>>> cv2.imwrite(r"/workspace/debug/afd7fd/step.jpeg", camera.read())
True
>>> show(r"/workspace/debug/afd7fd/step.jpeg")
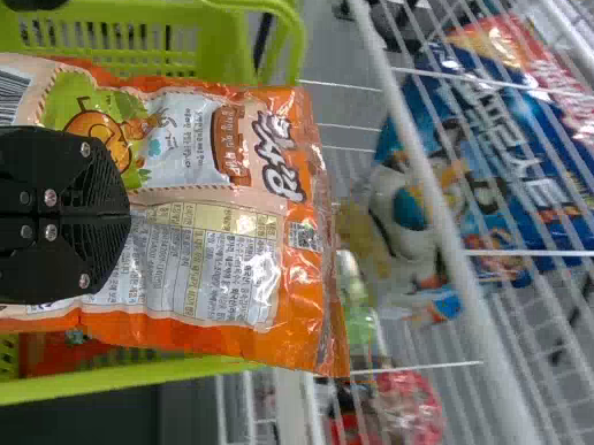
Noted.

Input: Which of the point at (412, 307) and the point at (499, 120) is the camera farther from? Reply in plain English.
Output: Probably the point at (412, 307).
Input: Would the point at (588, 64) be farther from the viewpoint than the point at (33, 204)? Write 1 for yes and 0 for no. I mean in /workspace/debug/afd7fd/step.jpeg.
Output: 1
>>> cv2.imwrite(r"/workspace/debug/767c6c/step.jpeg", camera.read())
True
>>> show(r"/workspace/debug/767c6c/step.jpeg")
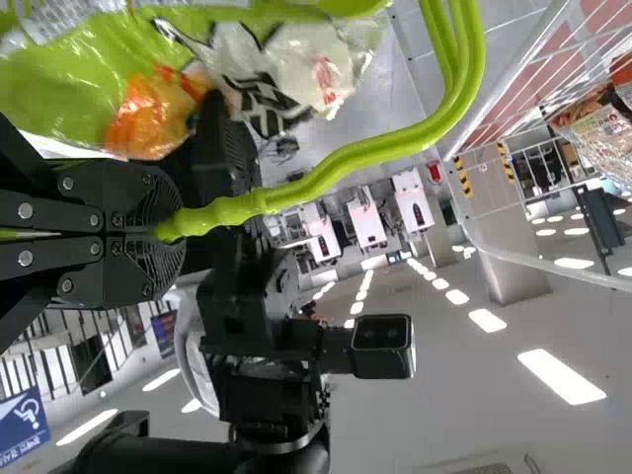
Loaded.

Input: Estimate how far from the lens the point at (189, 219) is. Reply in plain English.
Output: I'd estimate 17.8 centimetres.
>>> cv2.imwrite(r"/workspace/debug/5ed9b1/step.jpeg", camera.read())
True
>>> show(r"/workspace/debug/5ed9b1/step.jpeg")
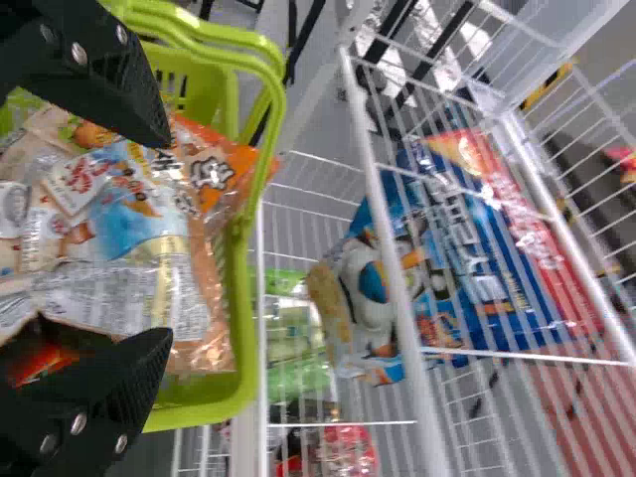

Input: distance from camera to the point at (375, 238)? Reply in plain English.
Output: Estimated at 49.7 centimetres.
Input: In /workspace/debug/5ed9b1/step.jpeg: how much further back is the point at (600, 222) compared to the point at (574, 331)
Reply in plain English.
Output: Around 67.3 centimetres deeper.
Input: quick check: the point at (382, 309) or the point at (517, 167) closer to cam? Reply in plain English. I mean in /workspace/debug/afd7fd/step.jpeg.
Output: It looks like the point at (517, 167) is nearer.
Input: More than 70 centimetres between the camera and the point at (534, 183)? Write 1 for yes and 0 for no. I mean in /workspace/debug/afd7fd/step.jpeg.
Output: 0
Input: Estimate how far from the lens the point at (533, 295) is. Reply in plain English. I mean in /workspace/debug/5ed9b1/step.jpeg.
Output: Somewhere near 39.0 centimetres.
